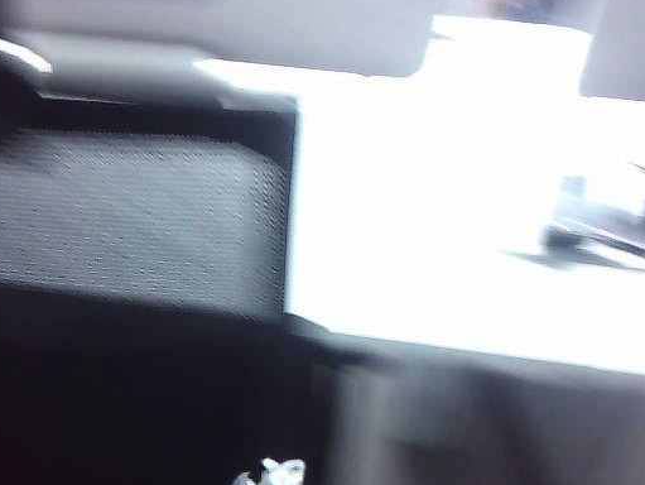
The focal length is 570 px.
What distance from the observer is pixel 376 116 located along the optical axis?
3.206 feet

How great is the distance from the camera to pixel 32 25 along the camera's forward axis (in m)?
1.08

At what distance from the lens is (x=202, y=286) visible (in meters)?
0.44

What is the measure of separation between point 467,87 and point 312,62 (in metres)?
0.32

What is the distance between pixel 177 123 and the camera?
0.36 m

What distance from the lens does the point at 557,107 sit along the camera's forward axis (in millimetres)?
1092

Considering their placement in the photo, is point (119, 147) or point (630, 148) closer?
point (119, 147)

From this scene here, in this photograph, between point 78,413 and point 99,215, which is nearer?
point 99,215

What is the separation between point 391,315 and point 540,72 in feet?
2.59

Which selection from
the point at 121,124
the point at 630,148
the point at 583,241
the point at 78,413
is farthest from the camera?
the point at 630,148

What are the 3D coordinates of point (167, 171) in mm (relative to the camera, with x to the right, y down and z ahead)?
(-104, -48, 382)

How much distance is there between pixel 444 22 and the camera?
1.02 m

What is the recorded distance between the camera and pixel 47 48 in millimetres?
1047

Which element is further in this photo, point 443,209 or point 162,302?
point 443,209

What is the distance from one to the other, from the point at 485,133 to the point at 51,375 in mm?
733

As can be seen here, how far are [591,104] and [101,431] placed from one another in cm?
100.5

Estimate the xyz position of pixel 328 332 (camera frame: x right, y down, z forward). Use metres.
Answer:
(0.006, 0.081, 0.515)

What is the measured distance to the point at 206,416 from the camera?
53.6 centimetres

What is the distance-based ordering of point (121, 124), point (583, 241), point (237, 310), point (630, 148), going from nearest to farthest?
point (121, 124)
point (237, 310)
point (583, 241)
point (630, 148)

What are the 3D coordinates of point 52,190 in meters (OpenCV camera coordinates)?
(-0.188, -0.036, 0.398)

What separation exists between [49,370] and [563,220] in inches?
21.64

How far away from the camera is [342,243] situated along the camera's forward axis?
630mm

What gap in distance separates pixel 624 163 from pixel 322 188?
1.590 feet
